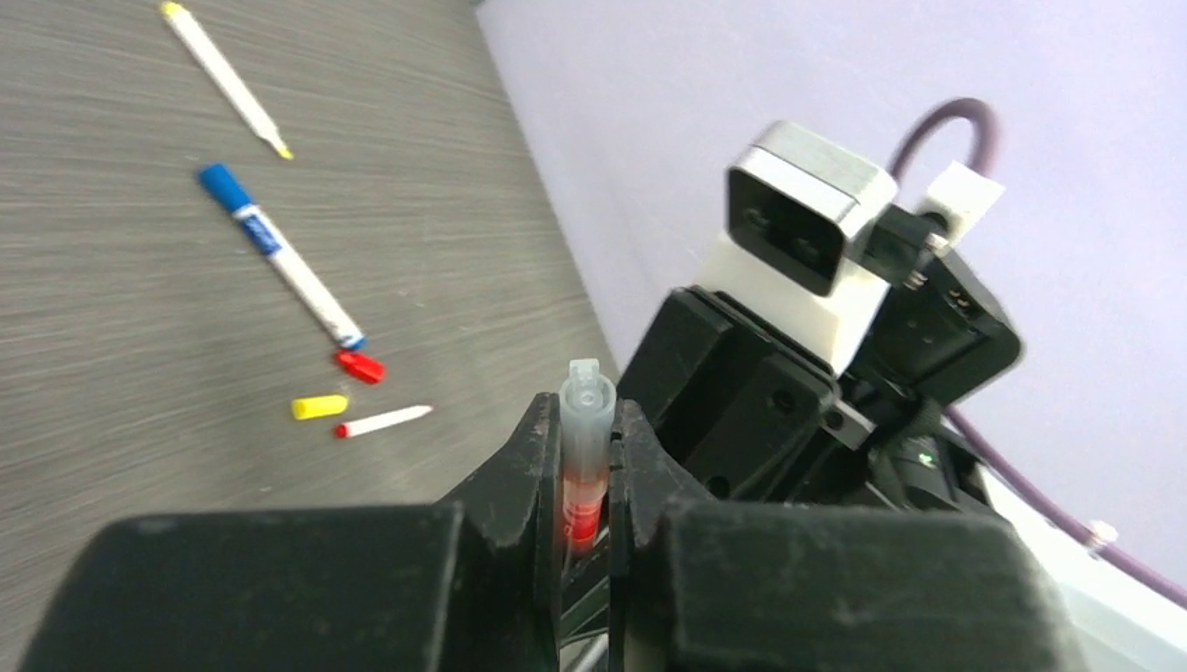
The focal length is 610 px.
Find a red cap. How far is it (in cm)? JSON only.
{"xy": [356, 363], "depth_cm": 40.8}
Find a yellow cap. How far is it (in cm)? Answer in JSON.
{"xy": [315, 406], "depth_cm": 37.5}
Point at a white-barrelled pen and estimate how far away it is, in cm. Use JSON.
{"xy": [254, 108], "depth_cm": 41.2}
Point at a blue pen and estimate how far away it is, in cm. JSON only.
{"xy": [216, 178], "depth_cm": 36.7}
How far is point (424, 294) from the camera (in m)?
0.502
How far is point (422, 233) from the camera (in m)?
0.526
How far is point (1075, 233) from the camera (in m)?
0.540
